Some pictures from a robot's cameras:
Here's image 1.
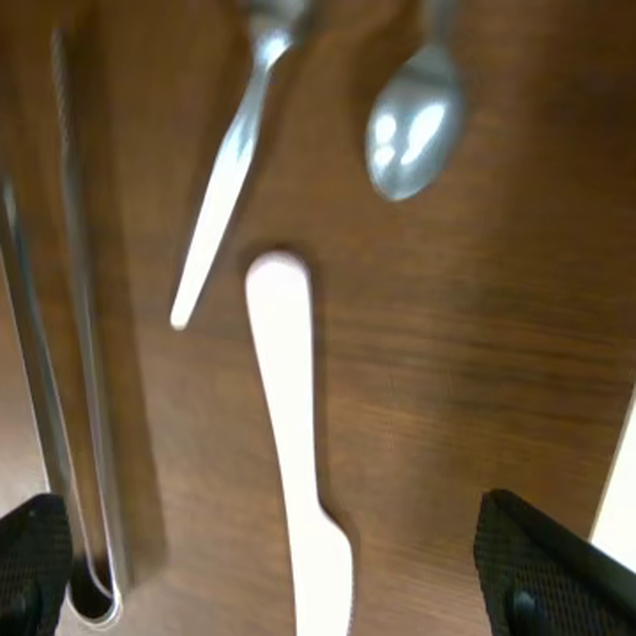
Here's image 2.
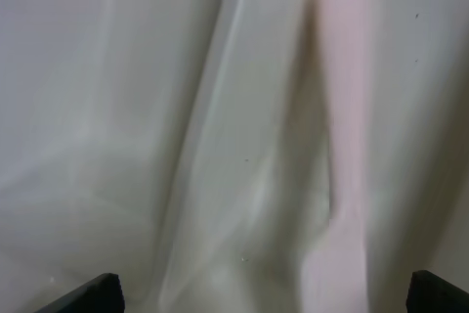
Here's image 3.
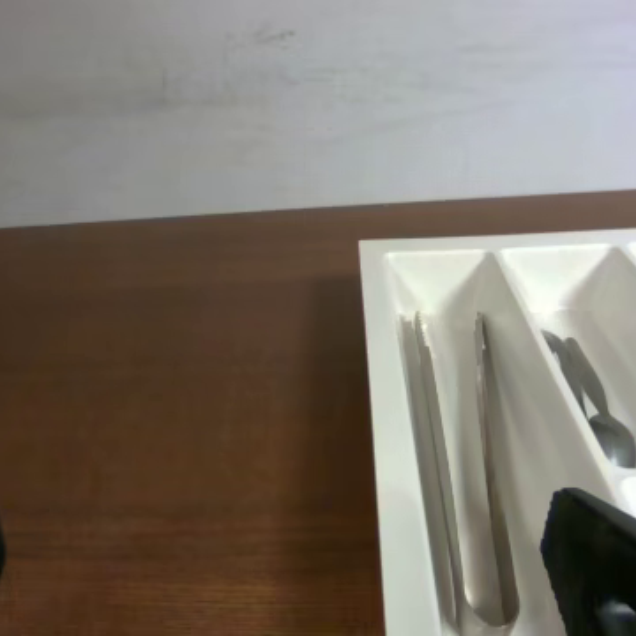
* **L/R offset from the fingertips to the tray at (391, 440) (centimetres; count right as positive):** 5
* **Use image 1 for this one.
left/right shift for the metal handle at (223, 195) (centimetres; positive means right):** -2
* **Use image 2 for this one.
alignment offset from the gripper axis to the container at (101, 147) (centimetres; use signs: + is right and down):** [-9, -1]
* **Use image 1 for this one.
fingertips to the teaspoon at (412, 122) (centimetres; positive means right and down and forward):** [4, -5, 12]
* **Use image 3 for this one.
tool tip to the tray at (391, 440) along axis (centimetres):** 13
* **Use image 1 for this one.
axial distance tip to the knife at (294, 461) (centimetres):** 10
